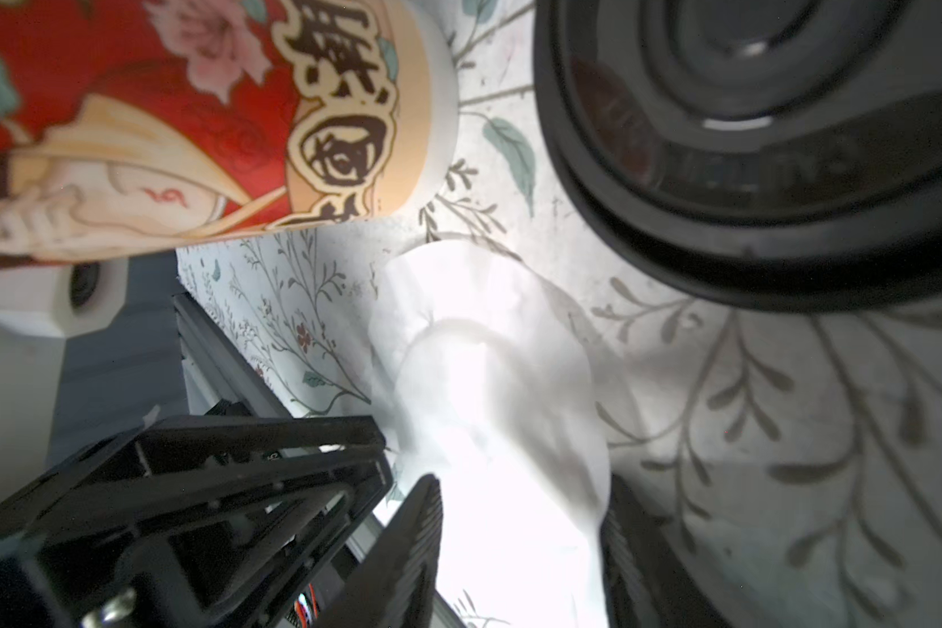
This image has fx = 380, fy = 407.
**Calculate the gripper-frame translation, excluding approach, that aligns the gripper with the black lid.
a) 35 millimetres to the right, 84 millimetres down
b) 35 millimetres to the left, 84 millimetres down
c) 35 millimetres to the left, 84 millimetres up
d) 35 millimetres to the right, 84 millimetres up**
d

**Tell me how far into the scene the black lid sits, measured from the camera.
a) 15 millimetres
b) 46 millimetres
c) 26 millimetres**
b

